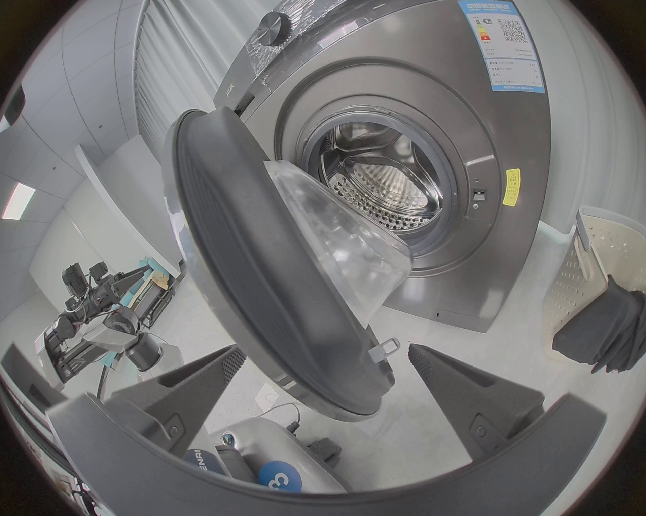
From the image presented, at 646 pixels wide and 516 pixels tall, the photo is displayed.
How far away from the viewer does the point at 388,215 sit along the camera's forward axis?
593mm

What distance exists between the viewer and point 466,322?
0.40m

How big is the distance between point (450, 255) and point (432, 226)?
0.243ft

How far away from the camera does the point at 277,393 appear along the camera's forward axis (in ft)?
1.87

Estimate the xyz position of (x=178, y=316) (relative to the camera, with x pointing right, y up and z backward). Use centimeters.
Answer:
(-155.4, -63.8, -149.6)

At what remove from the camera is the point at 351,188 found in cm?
63.6

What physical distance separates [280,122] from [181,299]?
2.34m

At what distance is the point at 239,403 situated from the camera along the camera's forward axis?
23.03 inches

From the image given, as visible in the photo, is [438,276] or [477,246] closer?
[477,246]

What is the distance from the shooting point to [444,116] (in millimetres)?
149

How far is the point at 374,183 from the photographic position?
0.59 metres

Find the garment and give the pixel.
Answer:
[606,330]

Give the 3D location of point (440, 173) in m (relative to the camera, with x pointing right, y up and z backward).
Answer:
(0.168, 0.122, -0.208)

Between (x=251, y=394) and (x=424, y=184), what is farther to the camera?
(x=251, y=394)

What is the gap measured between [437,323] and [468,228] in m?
0.40

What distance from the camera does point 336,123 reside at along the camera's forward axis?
0.24m

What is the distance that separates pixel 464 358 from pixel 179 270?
3.18 meters
